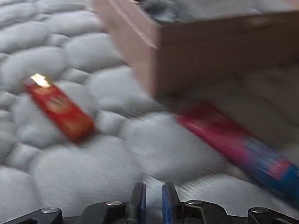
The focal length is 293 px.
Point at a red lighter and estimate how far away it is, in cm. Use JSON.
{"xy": [57, 107], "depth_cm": 22.4}
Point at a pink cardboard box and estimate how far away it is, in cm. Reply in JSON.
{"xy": [229, 48], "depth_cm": 25.1}
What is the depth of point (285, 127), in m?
0.239
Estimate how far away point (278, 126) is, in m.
0.240
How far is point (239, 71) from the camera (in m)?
0.280
